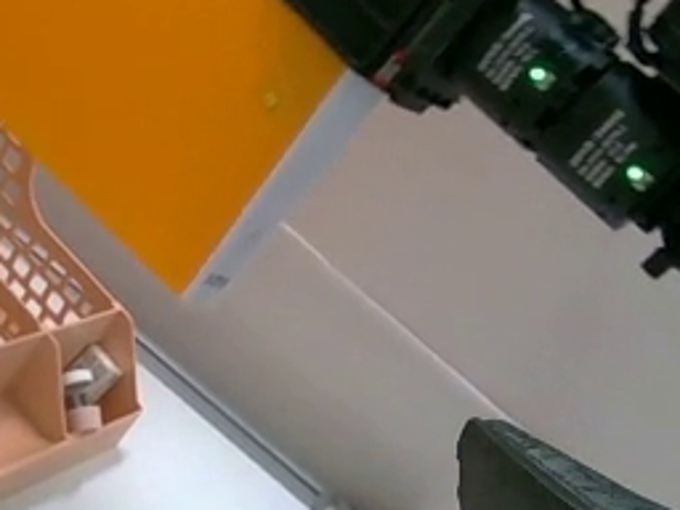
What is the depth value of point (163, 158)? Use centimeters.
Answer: 55 cm
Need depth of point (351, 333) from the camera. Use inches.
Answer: 35 in
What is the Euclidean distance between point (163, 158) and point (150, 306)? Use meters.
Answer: 0.40 m
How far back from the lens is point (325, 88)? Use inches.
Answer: 20 in
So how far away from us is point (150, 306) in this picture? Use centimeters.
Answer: 93 cm
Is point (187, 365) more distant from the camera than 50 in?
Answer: no
